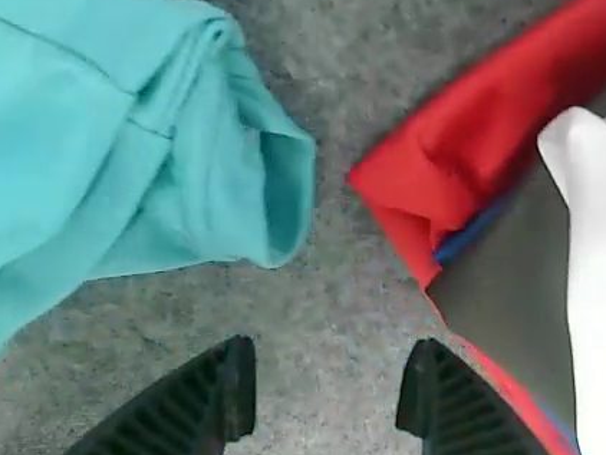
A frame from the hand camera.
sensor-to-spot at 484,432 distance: 10.1 cm
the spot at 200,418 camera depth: 10.6 cm
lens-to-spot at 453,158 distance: 21.4 cm
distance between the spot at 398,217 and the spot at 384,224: 0.6 cm
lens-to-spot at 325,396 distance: 24.8 cm
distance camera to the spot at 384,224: 22.2 cm
